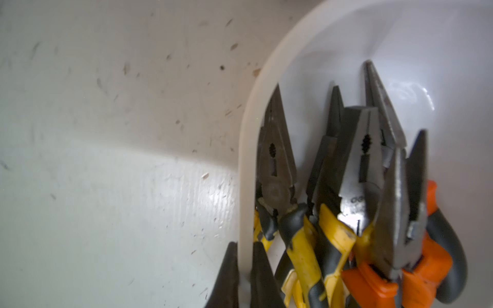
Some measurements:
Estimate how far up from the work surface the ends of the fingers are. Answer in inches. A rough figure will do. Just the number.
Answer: 2
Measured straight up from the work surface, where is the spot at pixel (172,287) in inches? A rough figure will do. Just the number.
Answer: 0
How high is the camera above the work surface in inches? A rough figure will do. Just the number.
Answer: 5
